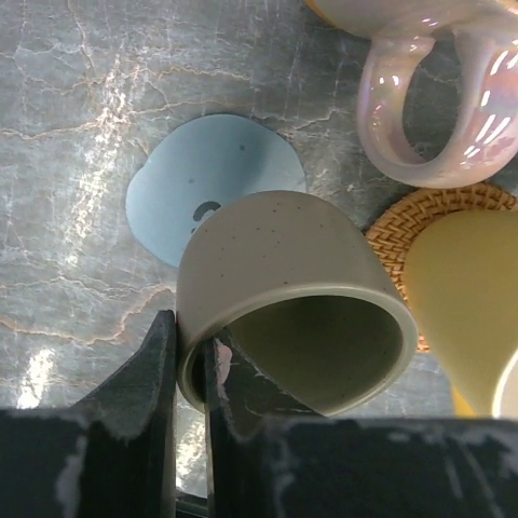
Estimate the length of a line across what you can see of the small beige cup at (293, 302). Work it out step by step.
True size: about 6.0 cm
Opposite edges: (177, 302), (403, 302)
Apparent size = 403 - 177 = 226 px
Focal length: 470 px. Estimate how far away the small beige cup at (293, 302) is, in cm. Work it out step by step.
Depth = focal length * true size / apparent size = 470 * 6.0 / 226 = 12.5 cm
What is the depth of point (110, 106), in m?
0.216
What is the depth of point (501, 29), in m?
0.103
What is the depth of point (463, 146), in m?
0.120
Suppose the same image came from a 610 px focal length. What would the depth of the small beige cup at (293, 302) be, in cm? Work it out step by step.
Depth = focal length * true size / apparent size = 610 * 6.0 / 226 = 16.2 cm
